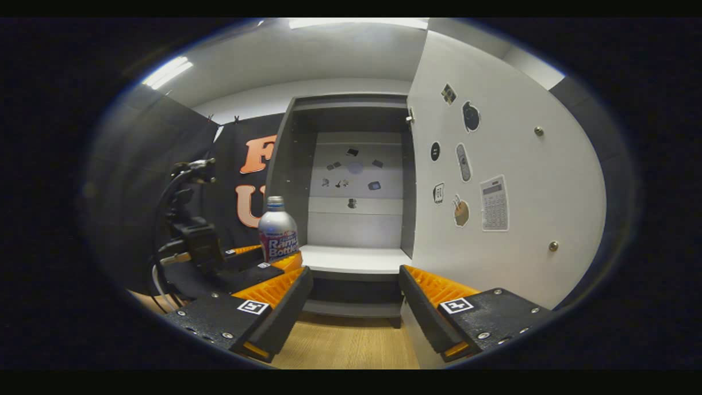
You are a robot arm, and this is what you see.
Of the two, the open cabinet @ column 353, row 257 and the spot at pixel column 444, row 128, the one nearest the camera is the spot at pixel column 444, row 128.
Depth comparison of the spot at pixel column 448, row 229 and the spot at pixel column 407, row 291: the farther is the spot at pixel column 448, row 229.
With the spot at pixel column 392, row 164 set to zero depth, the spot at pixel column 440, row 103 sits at -57 cm.
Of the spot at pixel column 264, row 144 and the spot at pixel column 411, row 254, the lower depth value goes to the spot at pixel column 411, row 254.
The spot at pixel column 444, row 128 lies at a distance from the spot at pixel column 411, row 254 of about 43 cm.
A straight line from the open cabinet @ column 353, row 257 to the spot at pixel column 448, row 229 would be 41 cm long.
